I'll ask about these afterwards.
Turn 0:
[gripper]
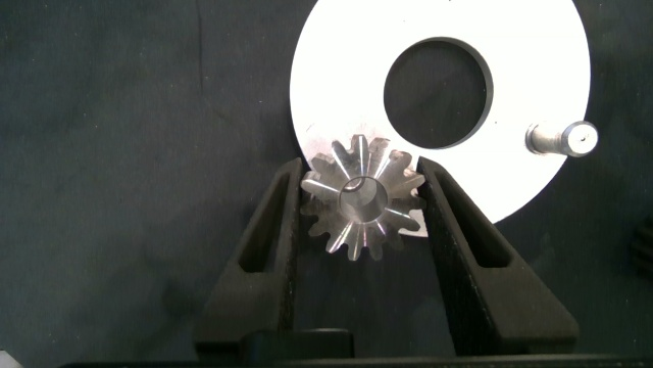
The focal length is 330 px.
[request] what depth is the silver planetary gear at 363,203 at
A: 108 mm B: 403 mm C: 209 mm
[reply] A
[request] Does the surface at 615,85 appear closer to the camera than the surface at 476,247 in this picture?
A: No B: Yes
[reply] A
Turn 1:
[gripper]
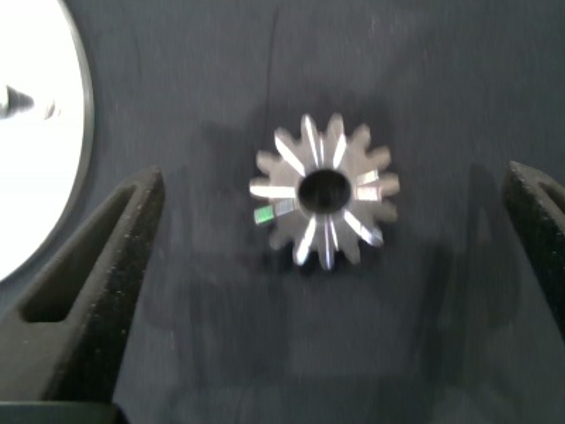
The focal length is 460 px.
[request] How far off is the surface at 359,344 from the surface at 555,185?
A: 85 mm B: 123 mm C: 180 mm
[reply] A
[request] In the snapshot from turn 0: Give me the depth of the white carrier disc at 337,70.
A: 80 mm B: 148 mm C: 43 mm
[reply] B
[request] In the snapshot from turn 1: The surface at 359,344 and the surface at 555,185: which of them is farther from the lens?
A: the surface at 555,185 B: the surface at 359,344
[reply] B
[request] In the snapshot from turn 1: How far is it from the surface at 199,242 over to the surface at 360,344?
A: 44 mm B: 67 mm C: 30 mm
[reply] B
